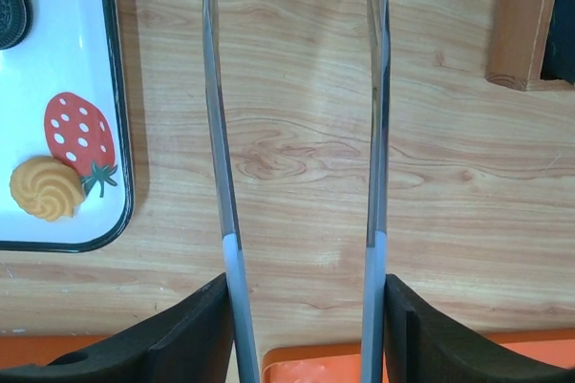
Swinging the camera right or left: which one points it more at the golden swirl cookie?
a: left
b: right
a

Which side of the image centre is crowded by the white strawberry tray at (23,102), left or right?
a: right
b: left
b

